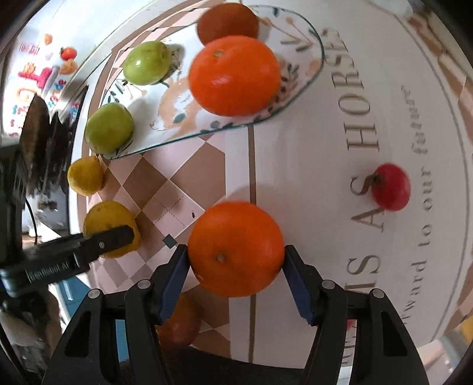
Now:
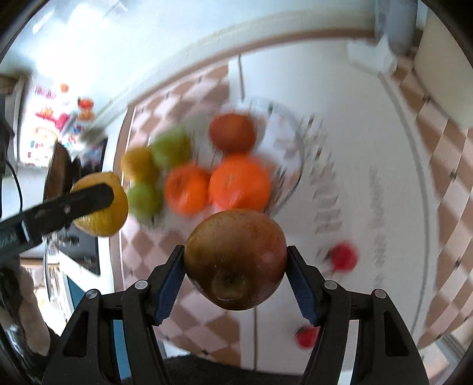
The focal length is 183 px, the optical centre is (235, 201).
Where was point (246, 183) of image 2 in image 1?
[245, 54]
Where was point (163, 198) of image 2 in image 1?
[134, 123]
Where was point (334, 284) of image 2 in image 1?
on the gripper
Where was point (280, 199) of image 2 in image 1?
[296, 89]
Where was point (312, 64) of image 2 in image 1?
out of view
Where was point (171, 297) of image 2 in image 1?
on the gripper
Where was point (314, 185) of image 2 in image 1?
[338, 90]
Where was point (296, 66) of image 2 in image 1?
out of view
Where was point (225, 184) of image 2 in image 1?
[212, 58]
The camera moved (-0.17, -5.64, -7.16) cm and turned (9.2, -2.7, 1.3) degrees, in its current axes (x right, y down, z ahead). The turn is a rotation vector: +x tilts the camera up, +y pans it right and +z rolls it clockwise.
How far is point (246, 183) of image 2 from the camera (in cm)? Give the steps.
Same point in image 1: (245, 54)
Lens distortion: too large to triangulate
Depth by eye ≈ 16.6 cm
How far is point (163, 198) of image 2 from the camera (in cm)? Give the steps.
Same point in image 1: (134, 123)
Lens distortion: too large to triangulate
Depth by eye ≈ 27.0 cm
